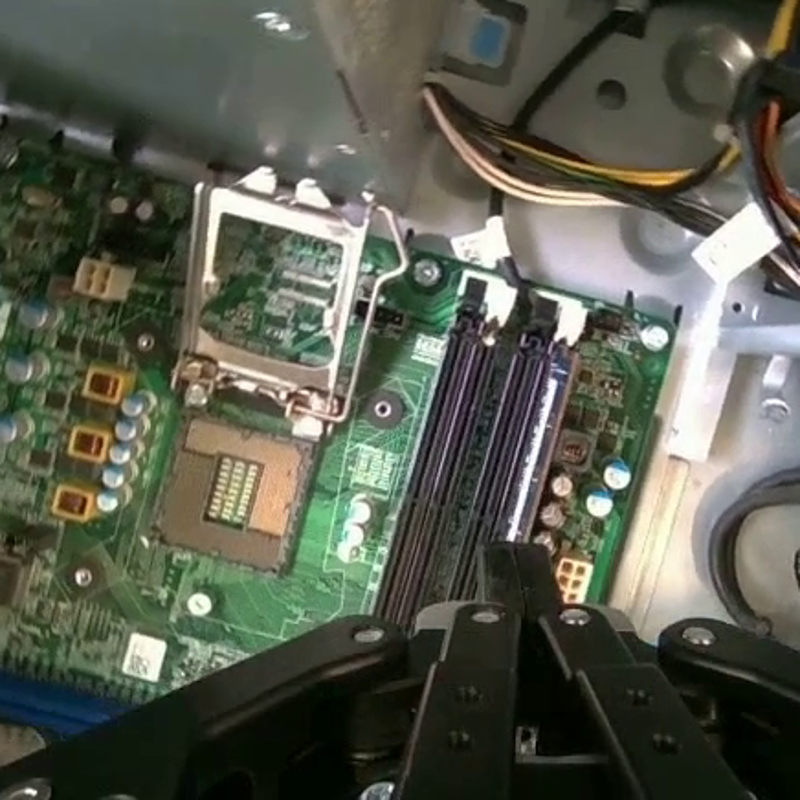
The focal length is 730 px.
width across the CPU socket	4.2cm
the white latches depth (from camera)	20.5cm
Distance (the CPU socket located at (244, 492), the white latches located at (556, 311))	10.9cm
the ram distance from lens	20.9cm
